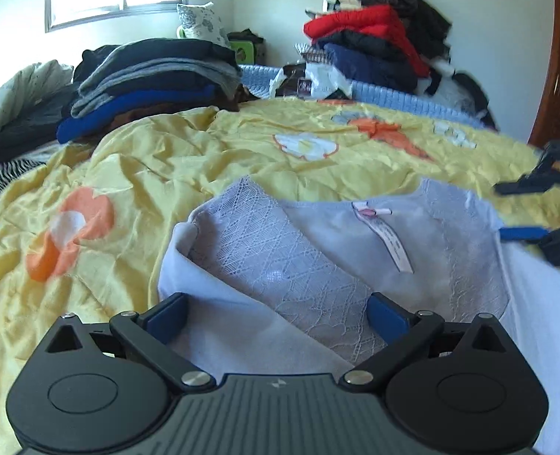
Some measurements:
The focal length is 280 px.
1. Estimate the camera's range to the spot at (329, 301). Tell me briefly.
14 cm.
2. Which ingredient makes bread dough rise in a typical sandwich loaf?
Yeast
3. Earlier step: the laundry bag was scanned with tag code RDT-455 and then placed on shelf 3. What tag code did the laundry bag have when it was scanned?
RDT-455
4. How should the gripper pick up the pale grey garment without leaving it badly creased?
Pinch it gently by an edge, lift it slowly, and smooth it out when laying it down.
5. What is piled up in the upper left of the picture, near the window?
A stack of folded clothes
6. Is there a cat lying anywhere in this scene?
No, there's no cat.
